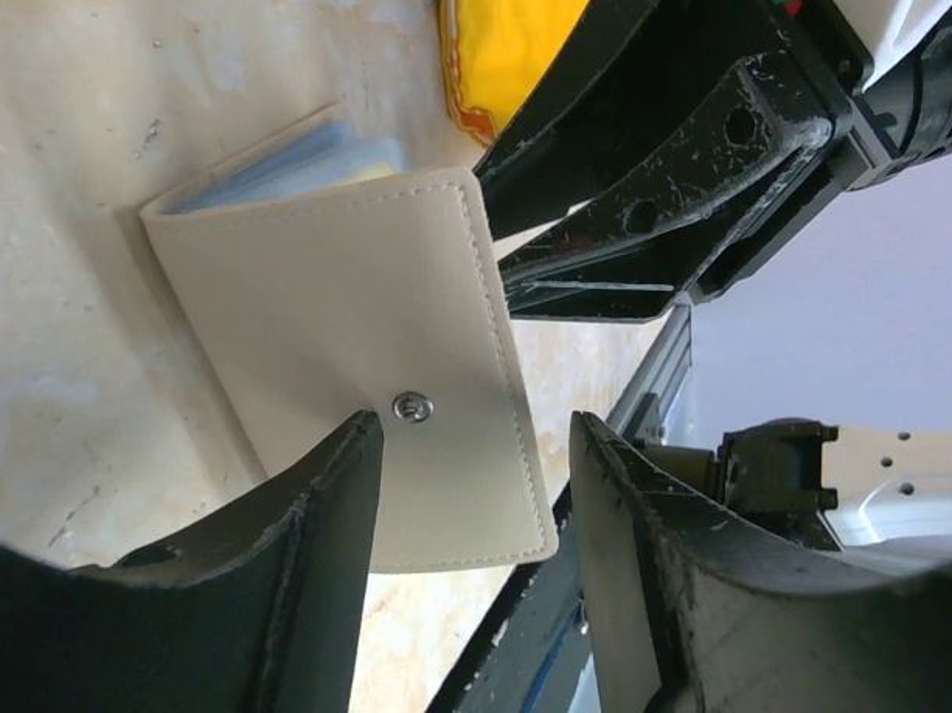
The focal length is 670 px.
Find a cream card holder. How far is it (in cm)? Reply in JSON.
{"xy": [336, 281], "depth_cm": 13.1}
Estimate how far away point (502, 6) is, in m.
0.286
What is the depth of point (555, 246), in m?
0.180
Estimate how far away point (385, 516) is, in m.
0.163
